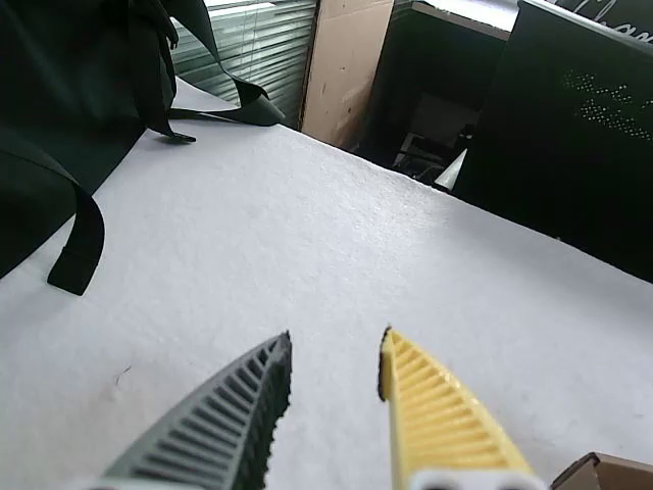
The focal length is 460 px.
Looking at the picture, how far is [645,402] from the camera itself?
32.3cm

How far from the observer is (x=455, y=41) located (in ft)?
4.603

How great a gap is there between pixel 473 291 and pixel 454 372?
0.089 metres

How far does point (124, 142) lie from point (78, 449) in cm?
28.6

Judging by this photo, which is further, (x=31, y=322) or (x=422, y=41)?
(x=422, y=41)

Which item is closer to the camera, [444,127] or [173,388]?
[173,388]

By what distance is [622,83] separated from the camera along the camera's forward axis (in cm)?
42.6

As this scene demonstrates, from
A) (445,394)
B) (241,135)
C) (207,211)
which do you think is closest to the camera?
(445,394)

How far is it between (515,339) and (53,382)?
305mm

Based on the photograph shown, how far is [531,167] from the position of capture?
53.9 centimetres

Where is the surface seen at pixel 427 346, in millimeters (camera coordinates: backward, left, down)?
(-323, -70, 70)

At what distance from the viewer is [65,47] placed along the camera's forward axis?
36.1cm

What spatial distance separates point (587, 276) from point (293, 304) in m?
0.280

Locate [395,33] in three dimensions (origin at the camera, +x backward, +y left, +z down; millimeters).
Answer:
(-1290, -189, -593)

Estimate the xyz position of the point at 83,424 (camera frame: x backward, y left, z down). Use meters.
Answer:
(-0.237, 0.126, 0.091)

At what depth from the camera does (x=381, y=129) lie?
154.9cm

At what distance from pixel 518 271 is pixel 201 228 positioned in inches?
10.88

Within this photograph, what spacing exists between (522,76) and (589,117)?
7.9cm

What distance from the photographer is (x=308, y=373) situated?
0.943 ft

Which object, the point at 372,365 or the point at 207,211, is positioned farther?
the point at 207,211

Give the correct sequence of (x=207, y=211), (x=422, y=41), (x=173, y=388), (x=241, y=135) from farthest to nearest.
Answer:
(x=422, y=41) → (x=241, y=135) → (x=207, y=211) → (x=173, y=388)

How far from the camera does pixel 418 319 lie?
34.2 cm

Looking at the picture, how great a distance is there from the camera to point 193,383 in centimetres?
26.7
